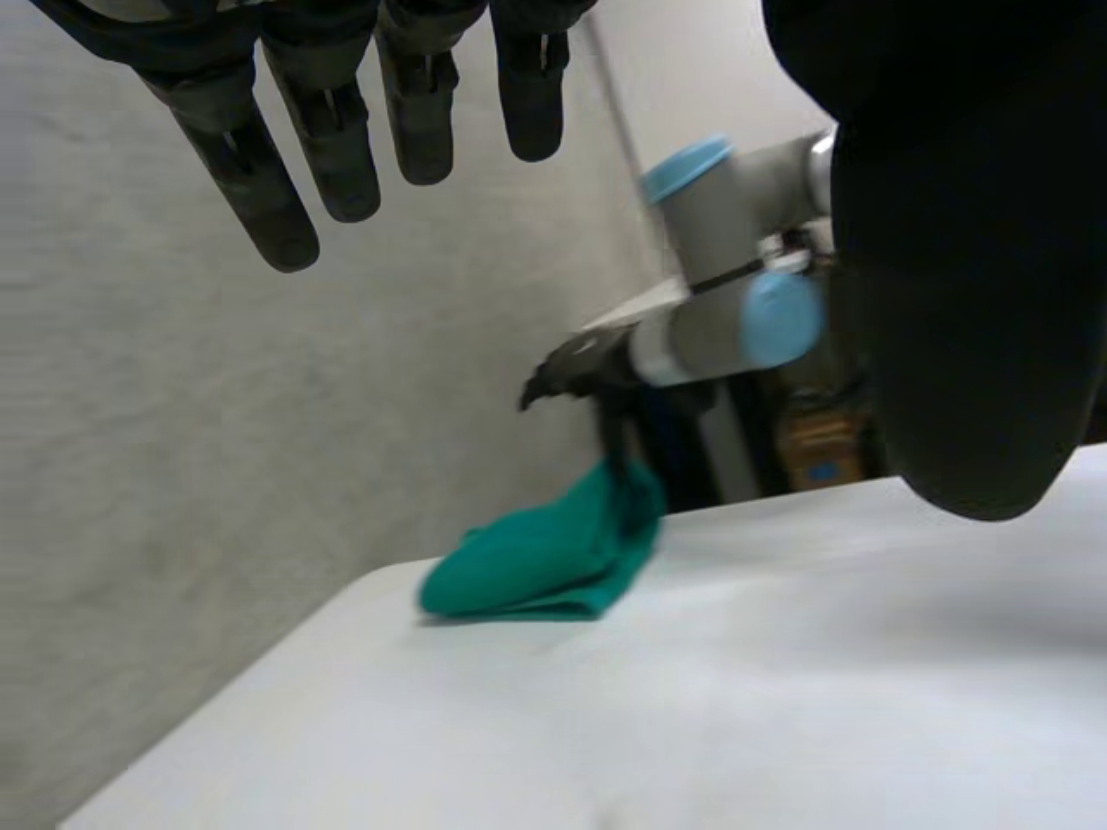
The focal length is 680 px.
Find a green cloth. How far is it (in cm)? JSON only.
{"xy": [545, 554], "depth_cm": 60.5}
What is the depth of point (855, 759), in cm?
34.5
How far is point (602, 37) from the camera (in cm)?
242.6
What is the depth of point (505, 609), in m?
0.622
